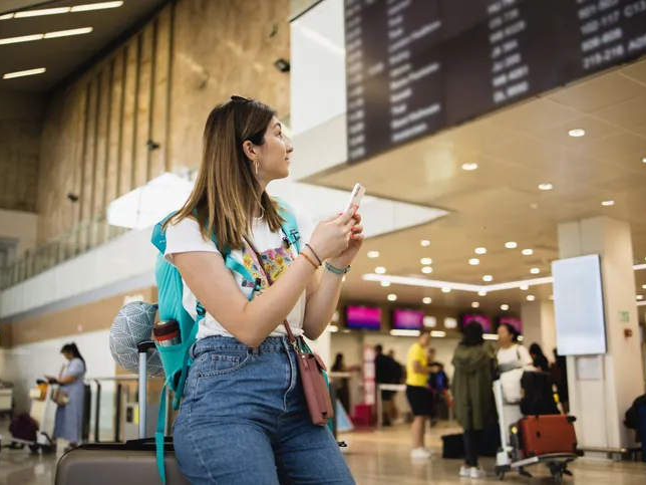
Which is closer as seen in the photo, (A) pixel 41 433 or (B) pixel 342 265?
(B) pixel 342 265

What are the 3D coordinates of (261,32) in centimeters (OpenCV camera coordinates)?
(-112, -380, 1289)

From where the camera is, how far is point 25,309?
20.7 meters

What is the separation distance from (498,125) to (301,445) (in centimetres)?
544

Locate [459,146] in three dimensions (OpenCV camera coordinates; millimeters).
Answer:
(1335, -939, 6911)

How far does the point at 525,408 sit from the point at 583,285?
10.4ft

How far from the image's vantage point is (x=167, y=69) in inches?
645

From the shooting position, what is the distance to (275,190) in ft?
37.4

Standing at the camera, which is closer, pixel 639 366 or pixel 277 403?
pixel 277 403

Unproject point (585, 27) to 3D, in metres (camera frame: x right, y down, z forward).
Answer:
(1.88, -1.53, 5.06)

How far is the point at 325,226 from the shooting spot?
130 cm

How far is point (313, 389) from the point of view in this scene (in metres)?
1.32

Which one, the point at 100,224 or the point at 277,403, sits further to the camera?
the point at 100,224

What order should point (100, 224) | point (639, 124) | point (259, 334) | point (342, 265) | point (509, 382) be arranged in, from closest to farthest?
point (259, 334)
point (342, 265)
point (639, 124)
point (509, 382)
point (100, 224)

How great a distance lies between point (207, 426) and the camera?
4.05 feet

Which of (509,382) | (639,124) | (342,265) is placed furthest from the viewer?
(509,382)

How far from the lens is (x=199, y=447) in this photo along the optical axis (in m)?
1.23

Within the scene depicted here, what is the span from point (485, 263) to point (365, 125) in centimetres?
790

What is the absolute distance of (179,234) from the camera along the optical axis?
135 cm

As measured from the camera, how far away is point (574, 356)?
1008cm

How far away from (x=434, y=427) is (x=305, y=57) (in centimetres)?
1073

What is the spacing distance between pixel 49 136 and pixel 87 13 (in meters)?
6.37

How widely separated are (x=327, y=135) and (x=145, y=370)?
638 centimetres
